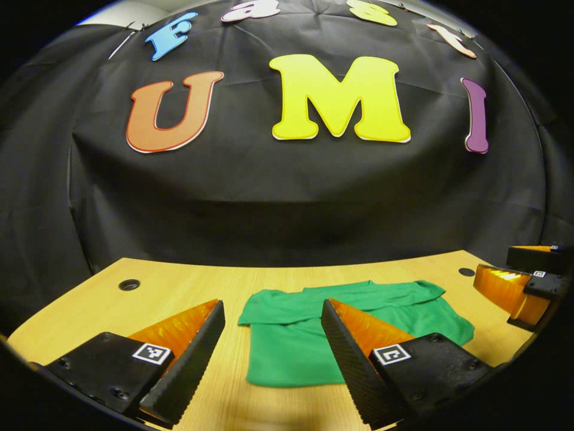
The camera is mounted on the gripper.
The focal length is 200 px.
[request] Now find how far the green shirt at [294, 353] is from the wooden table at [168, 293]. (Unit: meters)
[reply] Straight-line distance, the wooden table at [168, 293] to the green shirt at [294, 353]: 0.289 meters.
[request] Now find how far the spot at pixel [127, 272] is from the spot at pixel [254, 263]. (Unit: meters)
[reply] Straight-line distance, the spot at pixel [254, 263] to the spot at pixel [127, 272]: 0.370 meters.
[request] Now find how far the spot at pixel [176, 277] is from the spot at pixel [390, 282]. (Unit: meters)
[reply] Straight-line distance, the spot at pixel [390, 282] to the spot at pixel [176, 277]: 0.490 meters.
